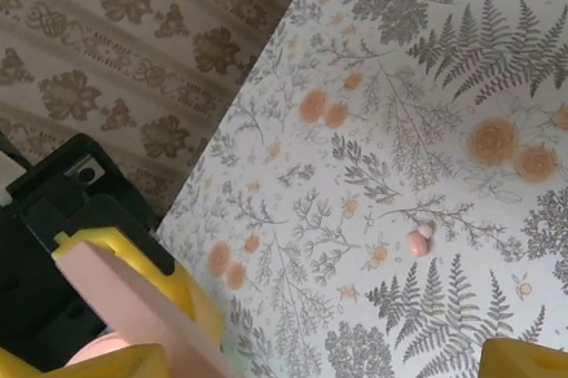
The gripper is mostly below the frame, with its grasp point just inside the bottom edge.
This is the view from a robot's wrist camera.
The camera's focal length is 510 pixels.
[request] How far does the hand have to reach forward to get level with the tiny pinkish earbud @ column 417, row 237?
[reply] Around 27.0 centimetres forward.
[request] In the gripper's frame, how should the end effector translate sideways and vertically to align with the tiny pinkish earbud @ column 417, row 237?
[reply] It's 7.8 centimetres to the right and 14.4 centimetres down in the gripper's frame.
